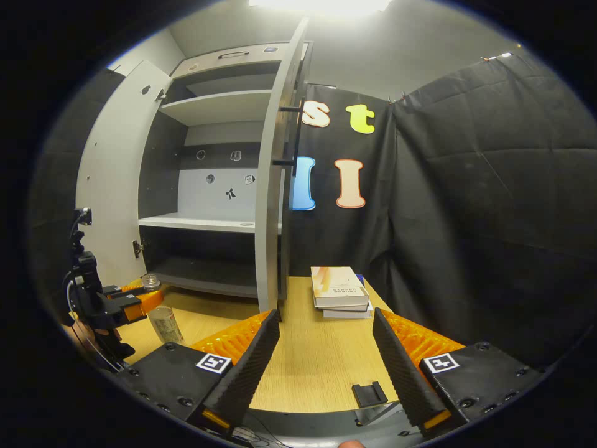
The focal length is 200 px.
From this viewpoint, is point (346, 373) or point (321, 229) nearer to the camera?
point (346, 373)

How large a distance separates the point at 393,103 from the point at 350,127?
16.90 inches

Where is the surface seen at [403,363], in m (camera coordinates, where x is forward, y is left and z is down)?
(0.064, -0.048, 0.079)

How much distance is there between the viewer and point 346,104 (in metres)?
0.985

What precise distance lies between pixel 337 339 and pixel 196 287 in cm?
46.1

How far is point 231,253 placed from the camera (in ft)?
2.685

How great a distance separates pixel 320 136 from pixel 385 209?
1.901ft

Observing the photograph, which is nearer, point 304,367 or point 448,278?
point 304,367

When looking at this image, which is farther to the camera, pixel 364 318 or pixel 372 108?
pixel 372 108

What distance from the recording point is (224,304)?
64.5 cm

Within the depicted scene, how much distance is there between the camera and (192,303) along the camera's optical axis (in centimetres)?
62.3

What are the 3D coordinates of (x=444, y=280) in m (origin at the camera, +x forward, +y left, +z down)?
(0.608, -0.583, 0.261)

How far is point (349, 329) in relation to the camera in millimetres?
513

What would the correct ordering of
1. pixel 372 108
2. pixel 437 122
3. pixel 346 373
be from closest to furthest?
1. pixel 346 373
2. pixel 437 122
3. pixel 372 108

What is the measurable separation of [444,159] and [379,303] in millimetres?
752

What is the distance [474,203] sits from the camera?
0.497 m

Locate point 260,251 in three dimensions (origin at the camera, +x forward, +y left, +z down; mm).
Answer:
(261, 52, 42)

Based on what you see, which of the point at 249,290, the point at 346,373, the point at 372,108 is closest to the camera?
the point at 346,373

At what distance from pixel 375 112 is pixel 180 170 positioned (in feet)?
3.799

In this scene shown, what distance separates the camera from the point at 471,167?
1.625ft

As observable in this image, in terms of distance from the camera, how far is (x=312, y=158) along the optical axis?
0.944 m

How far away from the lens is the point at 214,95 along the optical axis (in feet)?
1.443

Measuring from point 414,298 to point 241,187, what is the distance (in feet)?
3.103
